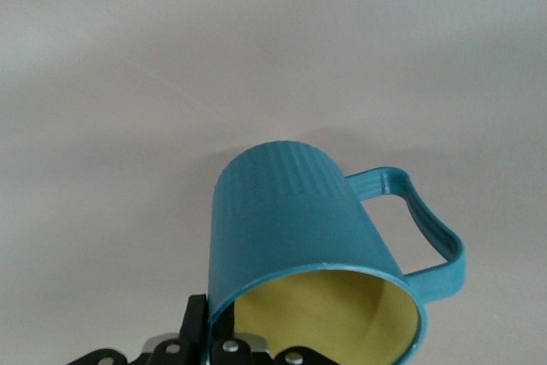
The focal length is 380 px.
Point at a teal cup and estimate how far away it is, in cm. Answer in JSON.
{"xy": [314, 294], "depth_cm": 18.7}
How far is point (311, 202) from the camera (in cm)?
14.1
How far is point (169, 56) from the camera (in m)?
0.260
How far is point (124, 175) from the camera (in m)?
0.294
